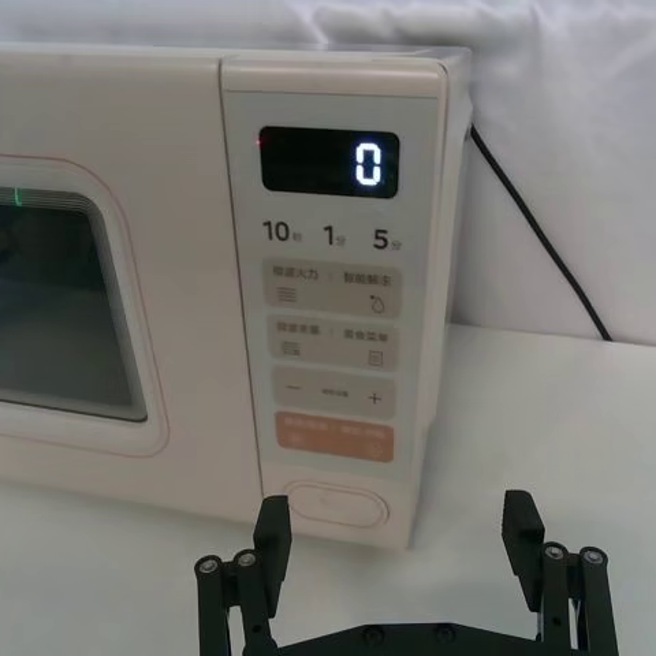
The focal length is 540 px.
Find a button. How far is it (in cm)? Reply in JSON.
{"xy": [321, 502], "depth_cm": 28.6}
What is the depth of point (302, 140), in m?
0.196
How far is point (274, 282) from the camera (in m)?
0.227
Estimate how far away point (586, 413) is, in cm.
43.2
